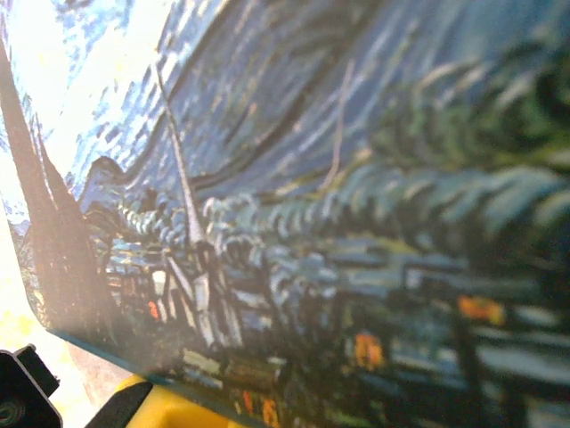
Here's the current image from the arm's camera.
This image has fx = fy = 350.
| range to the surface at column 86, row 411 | 0.545 m |
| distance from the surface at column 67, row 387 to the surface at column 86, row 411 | 0.051 m |
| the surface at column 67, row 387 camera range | 0.535 m |
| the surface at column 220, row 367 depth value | 0.053 m |
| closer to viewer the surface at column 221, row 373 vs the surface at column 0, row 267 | the surface at column 221, row 373 |
